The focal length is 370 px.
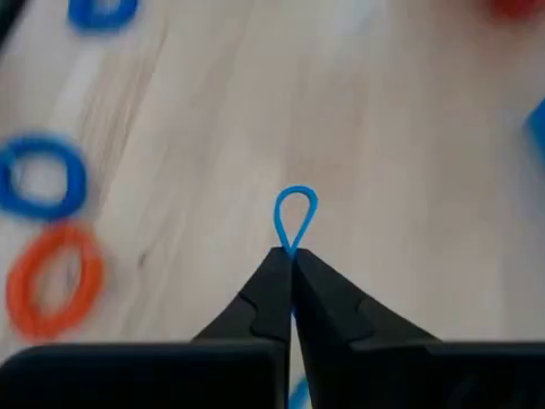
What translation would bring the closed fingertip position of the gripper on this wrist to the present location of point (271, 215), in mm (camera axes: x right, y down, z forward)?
(-7, -12, 103)

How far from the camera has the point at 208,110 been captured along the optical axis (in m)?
0.229

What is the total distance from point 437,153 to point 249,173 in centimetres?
12.6

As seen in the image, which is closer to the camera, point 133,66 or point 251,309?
point 251,309

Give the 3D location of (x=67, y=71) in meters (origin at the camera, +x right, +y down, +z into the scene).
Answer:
(-0.128, -0.083, 0.224)

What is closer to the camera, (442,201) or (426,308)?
(426,308)

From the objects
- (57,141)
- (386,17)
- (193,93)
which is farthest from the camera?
(386,17)

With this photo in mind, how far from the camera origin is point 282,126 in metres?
0.234

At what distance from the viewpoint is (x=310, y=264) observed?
9.3cm

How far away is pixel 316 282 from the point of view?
81mm

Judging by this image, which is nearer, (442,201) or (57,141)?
(57,141)

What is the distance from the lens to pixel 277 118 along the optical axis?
0.235m

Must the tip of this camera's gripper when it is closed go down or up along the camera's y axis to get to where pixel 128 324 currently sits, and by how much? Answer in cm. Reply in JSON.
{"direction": "down", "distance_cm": 4.2}

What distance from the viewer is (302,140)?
23.2cm

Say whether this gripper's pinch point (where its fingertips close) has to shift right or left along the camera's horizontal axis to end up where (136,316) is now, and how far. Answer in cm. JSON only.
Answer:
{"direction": "left", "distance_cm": 7.5}

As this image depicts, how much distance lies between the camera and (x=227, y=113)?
231 millimetres

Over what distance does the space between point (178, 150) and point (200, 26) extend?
3.79 inches

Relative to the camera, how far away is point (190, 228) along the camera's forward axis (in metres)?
0.203

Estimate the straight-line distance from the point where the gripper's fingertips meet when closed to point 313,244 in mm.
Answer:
103

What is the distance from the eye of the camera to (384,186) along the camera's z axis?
0.757ft

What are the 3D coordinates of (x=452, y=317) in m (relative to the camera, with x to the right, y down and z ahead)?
(0.101, 0.063, 0.210)

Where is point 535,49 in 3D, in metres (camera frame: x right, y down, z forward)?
(0.206, -0.122, 0.293)

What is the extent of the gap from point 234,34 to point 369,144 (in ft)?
0.392

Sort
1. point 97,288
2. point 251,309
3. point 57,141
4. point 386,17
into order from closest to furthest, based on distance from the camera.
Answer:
point 251,309, point 97,288, point 57,141, point 386,17

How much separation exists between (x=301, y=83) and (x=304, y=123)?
0.031 meters

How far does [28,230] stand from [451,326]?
0.772ft

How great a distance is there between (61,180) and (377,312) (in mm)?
193
